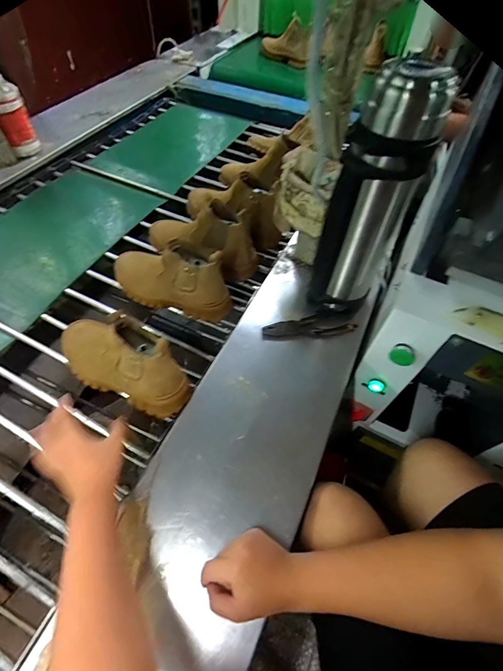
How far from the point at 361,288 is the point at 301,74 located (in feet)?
5.25

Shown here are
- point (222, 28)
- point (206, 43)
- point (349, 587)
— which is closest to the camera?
point (349, 587)

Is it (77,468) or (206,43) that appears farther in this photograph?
(206,43)

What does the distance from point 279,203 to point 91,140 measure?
36.96 inches

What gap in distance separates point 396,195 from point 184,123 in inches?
48.60

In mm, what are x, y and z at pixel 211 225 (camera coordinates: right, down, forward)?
(-87, -239, 703)

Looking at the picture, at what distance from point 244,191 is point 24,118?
2.572 ft

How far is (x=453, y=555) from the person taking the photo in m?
0.33

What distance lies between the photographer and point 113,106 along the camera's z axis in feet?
4.19

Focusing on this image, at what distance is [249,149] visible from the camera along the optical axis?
3.784 feet

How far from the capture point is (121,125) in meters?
1.28

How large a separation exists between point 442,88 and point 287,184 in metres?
0.27

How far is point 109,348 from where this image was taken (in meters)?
0.53

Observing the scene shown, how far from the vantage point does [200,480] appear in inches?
19.67

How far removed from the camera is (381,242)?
1.886ft

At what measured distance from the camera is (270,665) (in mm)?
919

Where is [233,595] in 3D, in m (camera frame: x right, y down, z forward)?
(-0.021, 0.305, 0.381)

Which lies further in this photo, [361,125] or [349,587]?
[361,125]

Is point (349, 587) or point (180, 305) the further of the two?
point (180, 305)

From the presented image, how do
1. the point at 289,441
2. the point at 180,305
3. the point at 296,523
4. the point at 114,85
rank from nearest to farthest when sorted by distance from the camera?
1. the point at 296,523
2. the point at 289,441
3. the point at 180,305
4. the point at 114,85

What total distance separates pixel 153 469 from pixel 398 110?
0.59 metres

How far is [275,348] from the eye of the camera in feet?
2.11

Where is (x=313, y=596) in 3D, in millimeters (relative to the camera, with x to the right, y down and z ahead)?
(71, 296, 368)
